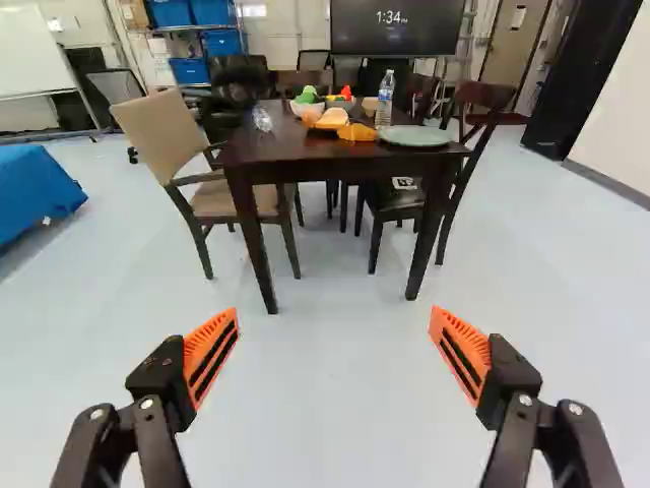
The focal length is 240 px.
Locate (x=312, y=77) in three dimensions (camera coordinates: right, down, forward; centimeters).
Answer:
(-13.7, -109.3, 146.1)

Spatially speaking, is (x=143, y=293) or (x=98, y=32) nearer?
(x=143, y=293)

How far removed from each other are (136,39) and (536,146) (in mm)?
5176

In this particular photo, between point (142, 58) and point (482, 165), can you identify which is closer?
point (482, 165)

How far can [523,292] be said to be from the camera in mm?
1258

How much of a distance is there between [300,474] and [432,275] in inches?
41.25

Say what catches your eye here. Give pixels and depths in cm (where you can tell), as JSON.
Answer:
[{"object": "bottle", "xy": [385, 100], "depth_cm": 88.4}, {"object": "dark table", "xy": [306, 155], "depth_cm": 69.9}, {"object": "plate", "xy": [418, 137], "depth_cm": 79.7}, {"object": "screen", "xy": [395, 26], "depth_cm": 285.0}, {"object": "croissant", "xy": [358, 133], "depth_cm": 80.1}, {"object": "bowl", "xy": [306, 107]}]

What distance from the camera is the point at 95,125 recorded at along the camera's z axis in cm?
345.8

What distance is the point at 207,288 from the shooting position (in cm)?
125.9

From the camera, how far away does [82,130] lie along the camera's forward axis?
3481mm

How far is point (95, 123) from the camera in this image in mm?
3435

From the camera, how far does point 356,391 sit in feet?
2.932

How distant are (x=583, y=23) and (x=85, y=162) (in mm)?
5562

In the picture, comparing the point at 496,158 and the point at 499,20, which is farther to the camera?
the point at 499,20

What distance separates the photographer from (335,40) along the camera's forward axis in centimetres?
290.4

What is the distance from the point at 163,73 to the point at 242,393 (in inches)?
164.99

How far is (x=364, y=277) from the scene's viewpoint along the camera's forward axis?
1.324 metres

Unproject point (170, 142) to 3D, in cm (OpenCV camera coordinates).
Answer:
(-65.3, -45.3, 95.0)
